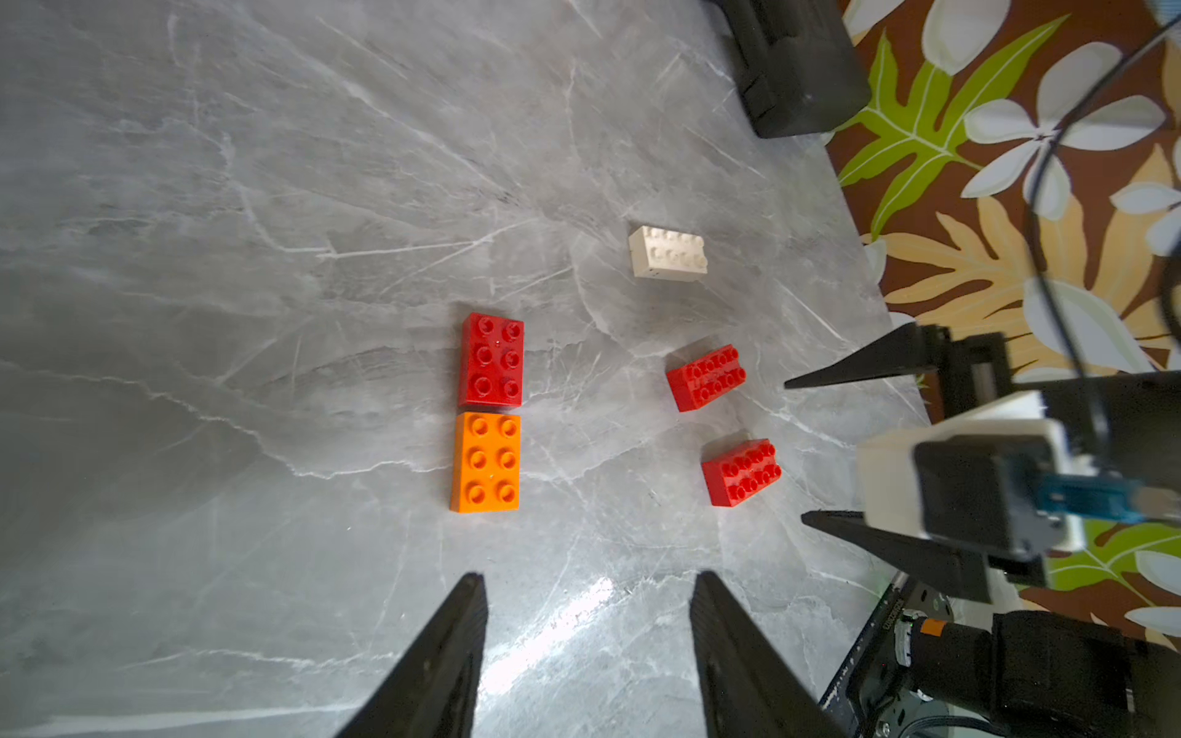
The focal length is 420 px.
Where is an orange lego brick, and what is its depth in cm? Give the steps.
Location: (486, 485)
Endpoints: (454, 462), (519, 463)
Span in pixels = sqrt((519 - 454)^2 + (463 - 462)^2) = 65 px
Physical span: about 3.3 cm
Distance from the camera = focal length * physical span / span in pixels = 420 * 3.3 / 65 = 21.3 cm
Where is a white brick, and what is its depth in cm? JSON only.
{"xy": [666, 252], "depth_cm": 32.5}
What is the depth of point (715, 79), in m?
0.454
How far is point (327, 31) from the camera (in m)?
0.242
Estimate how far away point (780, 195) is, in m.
0.476
